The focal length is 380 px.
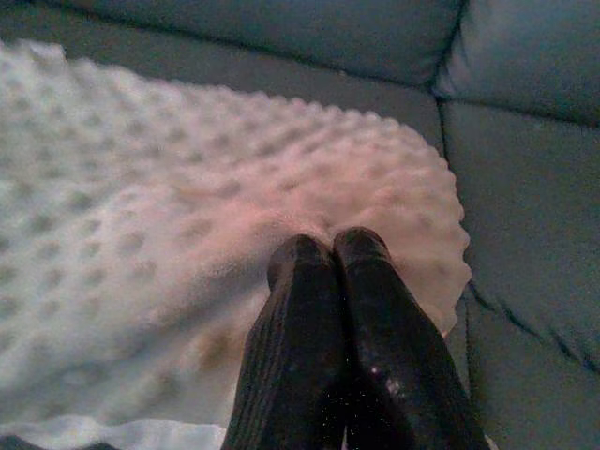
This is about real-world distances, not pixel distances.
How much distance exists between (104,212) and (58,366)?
5.2 centimetres

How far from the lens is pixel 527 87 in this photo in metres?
0.418

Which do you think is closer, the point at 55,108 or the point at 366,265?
the point at 366,265

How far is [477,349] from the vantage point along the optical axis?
0.256 meters

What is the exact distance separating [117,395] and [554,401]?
262 millimetres

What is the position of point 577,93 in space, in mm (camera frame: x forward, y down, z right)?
(412, -140, 306)

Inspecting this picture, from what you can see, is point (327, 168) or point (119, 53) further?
point (119, 53)

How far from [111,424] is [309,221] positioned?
0.257 ft

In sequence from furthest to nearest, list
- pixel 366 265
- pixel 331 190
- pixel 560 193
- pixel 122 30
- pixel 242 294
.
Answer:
1. pixel 122 30
2. pixel 560 193
3. pixel 331 190
4. pixel 242 294
5. pixel 366 265

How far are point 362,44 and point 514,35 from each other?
160mm

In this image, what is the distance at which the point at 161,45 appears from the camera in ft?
1.431

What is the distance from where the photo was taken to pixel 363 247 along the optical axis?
8.3cm

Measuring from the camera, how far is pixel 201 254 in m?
0.106

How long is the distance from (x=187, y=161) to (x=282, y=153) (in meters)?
0.044

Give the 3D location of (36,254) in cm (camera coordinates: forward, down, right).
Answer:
(12.3, 1.1, -8.6)

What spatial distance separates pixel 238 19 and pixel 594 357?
44.9 centimetres

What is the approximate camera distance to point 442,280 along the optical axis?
12.1 centimetres

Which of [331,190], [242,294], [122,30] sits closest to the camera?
[242,294]

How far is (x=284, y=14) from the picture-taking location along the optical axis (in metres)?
0.414

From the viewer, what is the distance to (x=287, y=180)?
0.154m

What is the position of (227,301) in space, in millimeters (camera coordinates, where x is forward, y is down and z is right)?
(102, 22, -19)

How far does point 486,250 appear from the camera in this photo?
30.4cm
